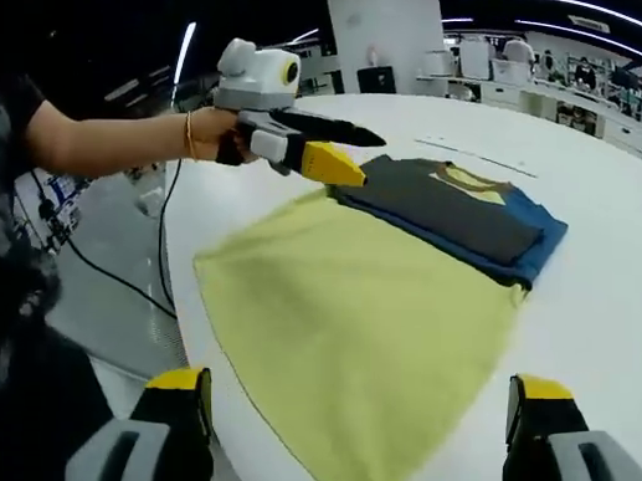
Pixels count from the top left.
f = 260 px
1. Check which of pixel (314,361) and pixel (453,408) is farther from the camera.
pixel (314,361)
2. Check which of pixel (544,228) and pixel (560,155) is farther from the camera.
pixel (560,155)
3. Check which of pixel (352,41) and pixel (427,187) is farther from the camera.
pixel (352,41)
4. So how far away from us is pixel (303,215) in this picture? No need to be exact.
about 38 cm
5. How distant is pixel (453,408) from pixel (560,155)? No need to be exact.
about 58 cm
